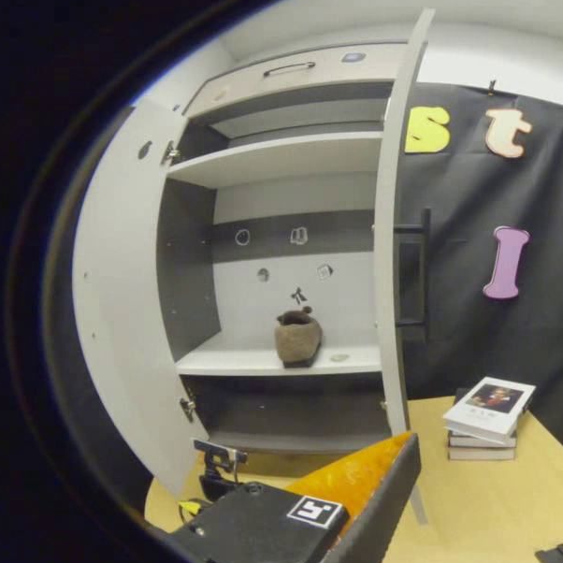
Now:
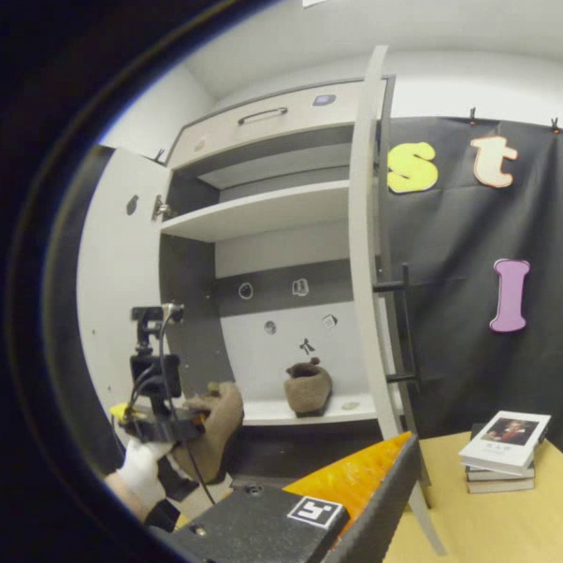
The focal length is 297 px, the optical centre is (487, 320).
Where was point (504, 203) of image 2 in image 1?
[512, 173]
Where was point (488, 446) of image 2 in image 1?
[472, 411]
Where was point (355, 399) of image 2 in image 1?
[345, 351]
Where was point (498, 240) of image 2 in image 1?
[501, 208]
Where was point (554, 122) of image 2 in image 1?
out of view
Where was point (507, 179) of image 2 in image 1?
[518, 150]
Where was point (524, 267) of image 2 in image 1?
[523, 236]
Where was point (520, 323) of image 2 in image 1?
[513, 291]
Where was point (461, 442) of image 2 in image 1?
[445, 406]
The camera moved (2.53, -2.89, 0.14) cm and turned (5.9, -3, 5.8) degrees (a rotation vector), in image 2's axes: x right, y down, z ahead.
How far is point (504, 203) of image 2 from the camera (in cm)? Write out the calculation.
In image 1: (512, 173)
Lens distortion: too large to triangulate
Depth ≈ 106.8 cm
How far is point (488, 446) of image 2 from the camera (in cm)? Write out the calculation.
In image 1: (472, 411)
Lens distortion: too large to triangulate
Depth ≈ 72.1 cm
